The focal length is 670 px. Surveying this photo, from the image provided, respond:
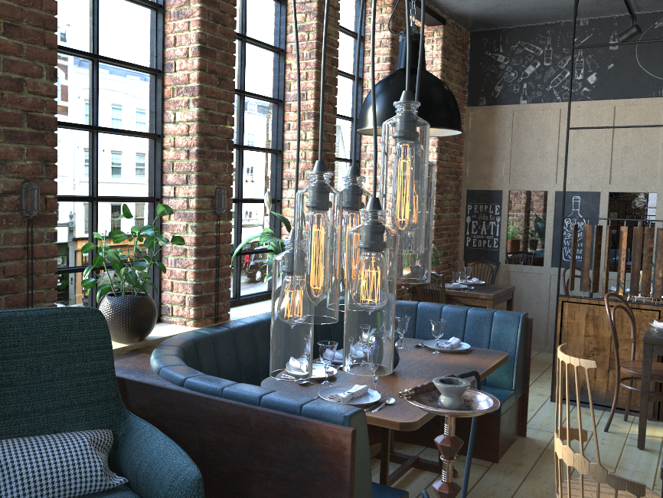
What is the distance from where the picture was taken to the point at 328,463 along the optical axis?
223 cm

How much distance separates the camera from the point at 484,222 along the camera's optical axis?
7.31m

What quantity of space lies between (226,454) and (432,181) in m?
1.59

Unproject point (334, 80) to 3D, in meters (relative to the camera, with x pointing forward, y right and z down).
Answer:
(4.73, 0.01, -1.18)

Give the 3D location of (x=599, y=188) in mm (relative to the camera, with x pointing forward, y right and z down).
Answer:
(6765, 2584, -590)

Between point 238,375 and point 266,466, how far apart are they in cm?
123

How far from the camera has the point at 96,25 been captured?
125 inches

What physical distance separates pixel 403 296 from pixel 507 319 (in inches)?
71.9

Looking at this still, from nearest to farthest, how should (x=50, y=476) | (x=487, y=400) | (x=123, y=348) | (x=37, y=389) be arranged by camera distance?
(x=487, y=400)
(x=50, y=476)
(x=37, y=389)
(x=123, y=348)

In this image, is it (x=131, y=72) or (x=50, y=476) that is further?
(x=131, y=72)

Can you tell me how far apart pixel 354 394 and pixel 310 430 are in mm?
706

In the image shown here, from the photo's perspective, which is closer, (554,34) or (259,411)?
(259,411)

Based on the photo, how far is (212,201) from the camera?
3618 mm

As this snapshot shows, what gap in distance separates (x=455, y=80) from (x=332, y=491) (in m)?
5.51

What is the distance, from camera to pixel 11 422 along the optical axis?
7.43 feet

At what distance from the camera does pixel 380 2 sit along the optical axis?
5.57 m

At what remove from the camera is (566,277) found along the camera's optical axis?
6.96 meters

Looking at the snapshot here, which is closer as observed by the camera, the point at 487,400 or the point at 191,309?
the point at 487,400

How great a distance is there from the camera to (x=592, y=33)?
6739 millimetres

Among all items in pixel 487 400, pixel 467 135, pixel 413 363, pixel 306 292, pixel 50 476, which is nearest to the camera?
pixel 306 292

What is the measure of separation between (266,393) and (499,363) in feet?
5.84

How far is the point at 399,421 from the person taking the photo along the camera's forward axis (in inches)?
105

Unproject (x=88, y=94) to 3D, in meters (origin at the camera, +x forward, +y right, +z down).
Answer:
(3.18, -1.17, -0.75)
